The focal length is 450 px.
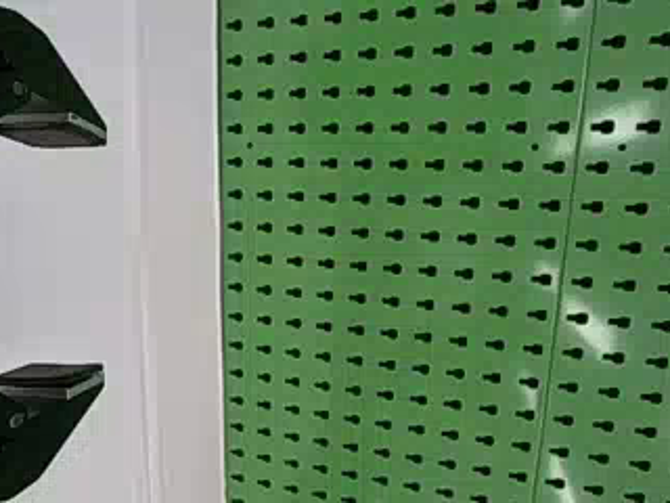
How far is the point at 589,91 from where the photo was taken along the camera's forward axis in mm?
579

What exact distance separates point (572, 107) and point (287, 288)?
0.45 m

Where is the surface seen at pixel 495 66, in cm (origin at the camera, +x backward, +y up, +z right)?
(-59.6, 23.8, 20.4)

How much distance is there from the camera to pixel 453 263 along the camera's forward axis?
642 mm

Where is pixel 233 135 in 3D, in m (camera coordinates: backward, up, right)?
(-0.682, 0.177, -0.155)

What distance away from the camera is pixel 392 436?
0.70 metres

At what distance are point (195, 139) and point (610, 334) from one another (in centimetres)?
61.4

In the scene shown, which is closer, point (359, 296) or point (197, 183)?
point (197, 183)

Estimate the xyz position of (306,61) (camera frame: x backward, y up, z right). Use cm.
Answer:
(-64.3, 27.0, -4.1)

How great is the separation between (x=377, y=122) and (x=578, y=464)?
1.808 ft

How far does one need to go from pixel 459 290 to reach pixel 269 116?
0.37m

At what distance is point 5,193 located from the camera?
0.33m

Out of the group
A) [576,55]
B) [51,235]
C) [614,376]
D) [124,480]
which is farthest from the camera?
[614,376]

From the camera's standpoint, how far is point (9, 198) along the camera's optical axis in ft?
1.10

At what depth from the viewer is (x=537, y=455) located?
65.6 cm

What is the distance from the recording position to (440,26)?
602 millimetres

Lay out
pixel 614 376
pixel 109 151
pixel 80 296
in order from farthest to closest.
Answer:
pixel 614 376
pixel 109 151
pixel 80 296

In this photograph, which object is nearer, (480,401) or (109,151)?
(109,151)

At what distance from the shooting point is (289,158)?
669 millimetres

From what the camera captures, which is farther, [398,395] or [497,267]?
[398,395]

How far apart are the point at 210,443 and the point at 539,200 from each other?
2.015 feet

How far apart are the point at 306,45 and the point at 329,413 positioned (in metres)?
0.56

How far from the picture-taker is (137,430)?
0.52m
